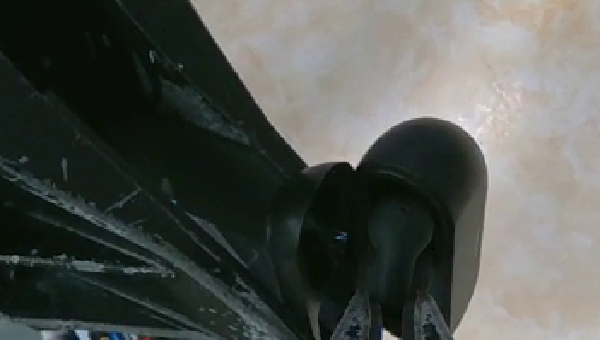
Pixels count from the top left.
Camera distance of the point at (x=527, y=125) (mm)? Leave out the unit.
395
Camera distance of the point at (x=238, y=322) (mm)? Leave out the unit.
163
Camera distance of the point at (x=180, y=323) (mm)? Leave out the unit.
174
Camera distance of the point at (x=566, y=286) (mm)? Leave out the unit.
368
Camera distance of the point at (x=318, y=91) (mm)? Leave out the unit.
477
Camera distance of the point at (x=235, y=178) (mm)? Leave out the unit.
172
